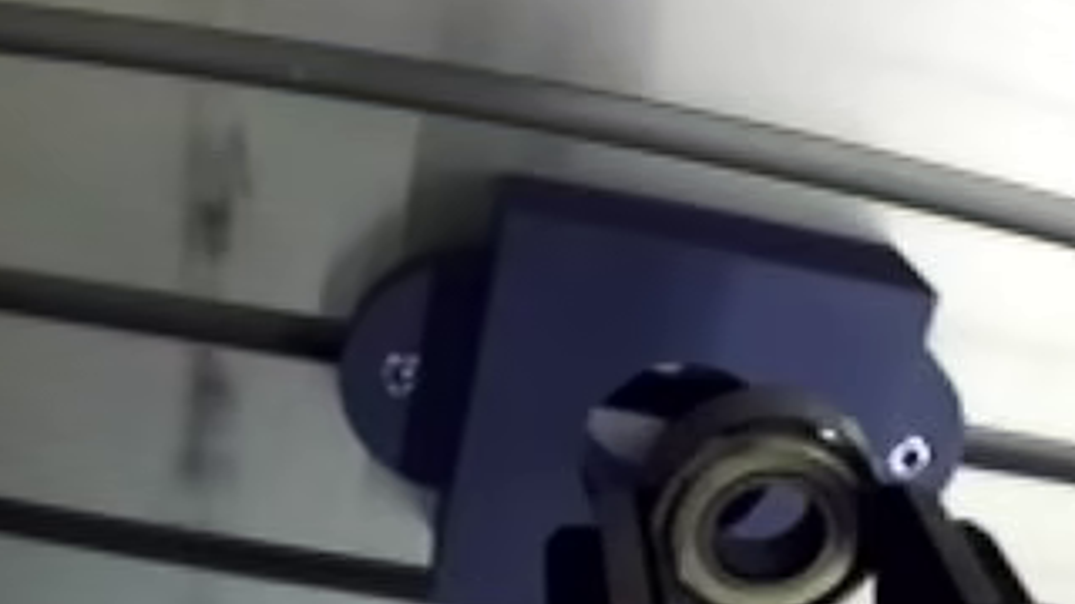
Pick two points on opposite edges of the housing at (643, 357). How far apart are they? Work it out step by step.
True span ≈ 10.4 cm
Edge pixels: (364, 449), (913, 269)
Apparent span = √((913 − 364)² + (449 − 269)²) = 578 px
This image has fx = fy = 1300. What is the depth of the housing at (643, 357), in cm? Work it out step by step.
Depth = focal length × true span ÷ apparent span = 1300 × 10.4 ÷ 578 = 23.4 cm
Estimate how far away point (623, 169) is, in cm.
22.5
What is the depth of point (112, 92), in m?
0.213
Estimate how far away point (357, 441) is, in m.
0.246
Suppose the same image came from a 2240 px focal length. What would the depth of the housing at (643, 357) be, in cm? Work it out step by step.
Depth = focal length × true span ÷ apparent span = 2240 × 10.4 ÷ 578 = 40.3 cm
